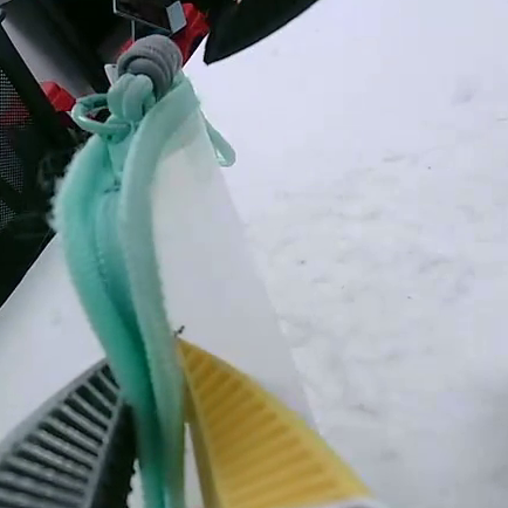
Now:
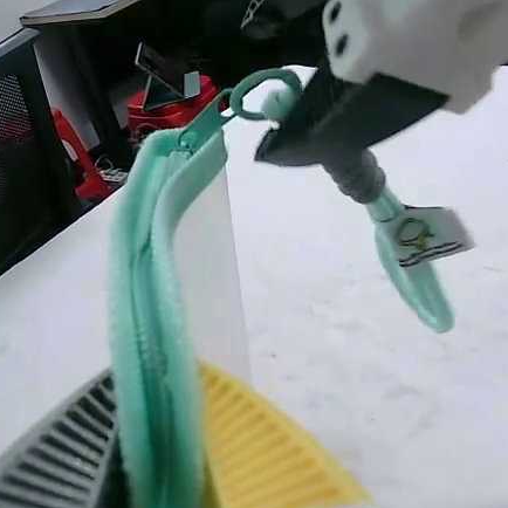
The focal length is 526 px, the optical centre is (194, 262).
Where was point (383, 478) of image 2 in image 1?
[428, 347]
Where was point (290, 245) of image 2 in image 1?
[300, 152]
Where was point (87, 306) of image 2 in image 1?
hidden
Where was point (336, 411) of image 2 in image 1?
[373, 298]
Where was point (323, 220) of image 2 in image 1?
[327, 118]
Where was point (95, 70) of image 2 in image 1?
[78, 31]
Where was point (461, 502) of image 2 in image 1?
[506, 351]
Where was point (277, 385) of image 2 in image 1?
[314, 288]
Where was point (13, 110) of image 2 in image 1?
[6, 96]
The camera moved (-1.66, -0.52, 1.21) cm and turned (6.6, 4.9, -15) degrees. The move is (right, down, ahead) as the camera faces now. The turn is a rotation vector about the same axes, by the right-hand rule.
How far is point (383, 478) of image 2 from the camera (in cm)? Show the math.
Match in image 1: (428, 347)
Lens distortion: small
With the camera's turn undone = (428, 347) rotated by (-6.6, -4.9, 15) degrees = (345, 459)
Shift in x = 345 - 383 = -38 px
Pixels from centre = 345 - 194 = 151 px
Depth = (focal length * move right - pixels from centre * move ahead) / shift = (526 * (-1.66) - 151 * 1.21) / (-38) = (-873.16 - 182.71) / (-38) = -1055.87 / (-38) = 27.8 cm
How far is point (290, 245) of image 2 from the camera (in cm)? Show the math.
Match in image 1: (300, 152)
Lens distortion: small
With the camera's turn undone = (300, 152) rotated by (-6.6, -4.9, 15) degrees = (269, 239)
Shift in x = 269 - 290 = -21 px
Pixels from centre = 269 - 194 = 75 px
Depth = (focal length * move right - pixels from centre * move ahead) / shift = (526 * (-1.66) - 75 * 1.21) / (-21) = (-873.16 - 90.75) / (-21) = -963.91 / (-21) = 45.9 cm
